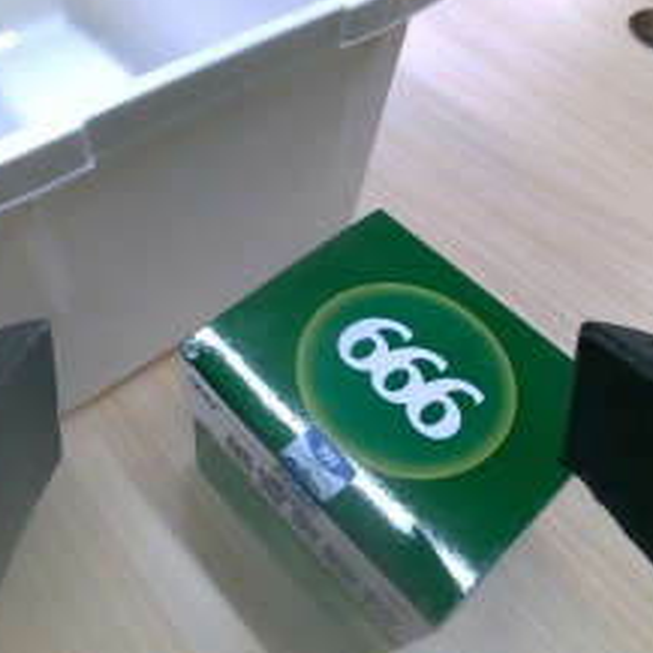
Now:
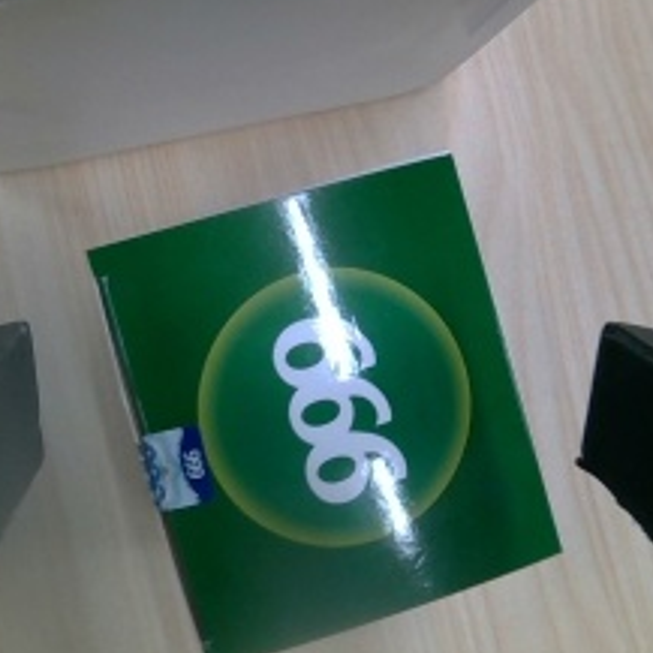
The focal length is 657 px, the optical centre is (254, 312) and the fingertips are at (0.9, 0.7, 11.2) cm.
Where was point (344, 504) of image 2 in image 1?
[451, 436]
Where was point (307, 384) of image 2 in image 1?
[376, 365]
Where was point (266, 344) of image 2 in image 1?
[332, 351]
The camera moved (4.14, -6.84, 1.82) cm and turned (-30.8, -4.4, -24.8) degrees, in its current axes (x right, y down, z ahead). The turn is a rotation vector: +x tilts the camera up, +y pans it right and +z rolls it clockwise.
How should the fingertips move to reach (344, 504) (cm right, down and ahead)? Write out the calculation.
Same point in image 1: (451, 436)
Lens distortion: small
Corrected for the turn = (451, 436) rotated by (30.8, 4.4, 24.8) degrees = (514, 170)
Shift in y = 170 - 504 = -334 px
Pixels from centre = 170 - 312 = -142 px
Depth = (focal length · move down - pixels from centre · move ahead) / shift = (657 · (-6.84) - (-142) · 1.82) / (-334) = (-4493.88 - (-258.44)) / (-334) = -4235.44 / (-334) = 12.7 cm
Right of the camera = (x - centre x) · depth / focal length = (344 - 254) · 12.7 / 657 = 1.7 cm
Down from the camera = (y - centre y) · depth / focal length = (504 - 312) · 12.7 / 657 = 3.7 cm
Offset = (right, down, depth) - fingertips = (1.7, 3.7, 12.7) - (0.9, 0.7, 11.2) = (0.8, 3.0, 1.5) cm
Between the fingers? no
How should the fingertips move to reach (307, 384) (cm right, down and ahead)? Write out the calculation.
Same point in image 1: (376, 365)
Lens distortion: small
Corrected for the turn = (376, 365) rotated by (30.8, 4.4, 24.8) degrees = (486, 66)
Shift in y = 66 - 384 = -318 px
Pixels from centre = 66 - 312 = -246 px
Depth = (focal length · move down - pixels from centre · move ahead) / shift = (657 · (-6.84) - (-246) · 1.82) / (-318) = (-4493.88 - (-447.72)) / (-318) = -4046.16 / (-318) = 12.7 cm
Right of the camera = (x - centre x) · depth / focal length = (307 - 254) · 12.7 / 657 = 1.0 cm
Down from the camera = (y - centre y) · depth / focal length = (384 - 312) · 12.7 / 657 = 1.4 cm
Offset = (right, down, depth) - fingertips = (1.0, 1.4, 12.7) - (0.9, 0.7, 11.2) = (0.1, 0.7, 1.5) cm
Between the fingers? maybe
